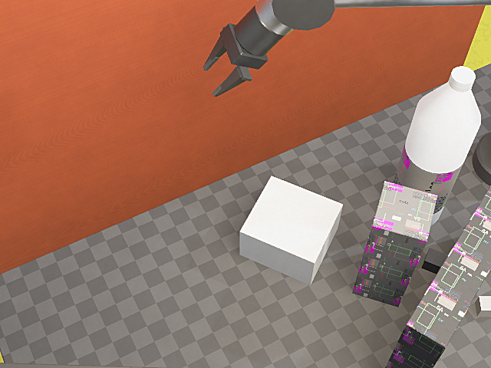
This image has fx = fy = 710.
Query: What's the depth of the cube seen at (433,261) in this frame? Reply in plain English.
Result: The cube seen at (433,261) lies at roughly 107.8 centimetres from the camera.
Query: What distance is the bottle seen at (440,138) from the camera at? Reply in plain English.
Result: Seen from the camera, the bottle seen at (440,138) lies at a depth of 94.8 centimetres.
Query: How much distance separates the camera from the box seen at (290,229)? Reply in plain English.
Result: The estimated depth of the box seen at (290,229) from the camera is 105.1 centimetres.
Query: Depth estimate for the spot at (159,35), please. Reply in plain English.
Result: Judging by eye, the spot at (159,35) is 130.0 centimetres from the camera.
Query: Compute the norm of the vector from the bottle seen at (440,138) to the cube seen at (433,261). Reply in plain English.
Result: distance from the bottle seen at (440,138) to the cube seen at (433,261) is roughly 22.2 centimetres
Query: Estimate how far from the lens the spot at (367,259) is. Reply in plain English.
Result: The spot at (367,259) appears at a camera distance of 97.9 centimetres.
